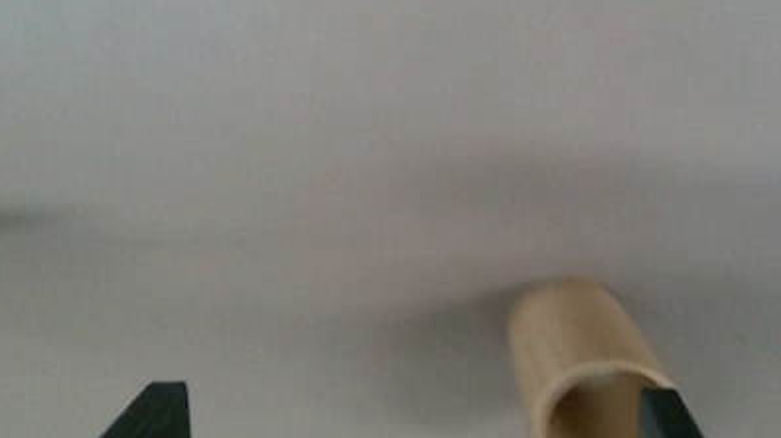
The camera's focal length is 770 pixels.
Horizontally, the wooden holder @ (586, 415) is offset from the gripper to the right.
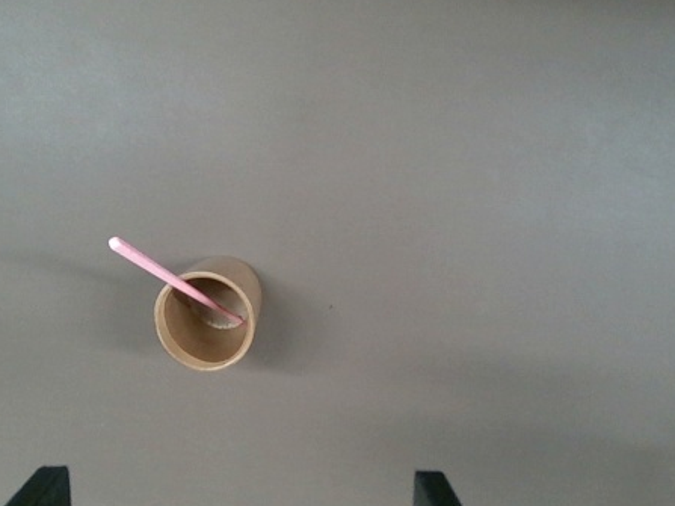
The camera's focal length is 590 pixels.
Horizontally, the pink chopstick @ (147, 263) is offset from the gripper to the left.
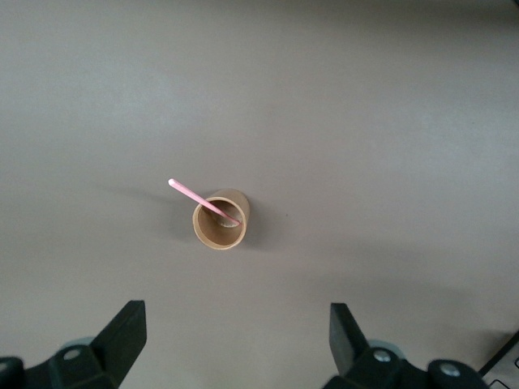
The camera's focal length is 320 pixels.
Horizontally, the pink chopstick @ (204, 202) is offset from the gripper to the left.
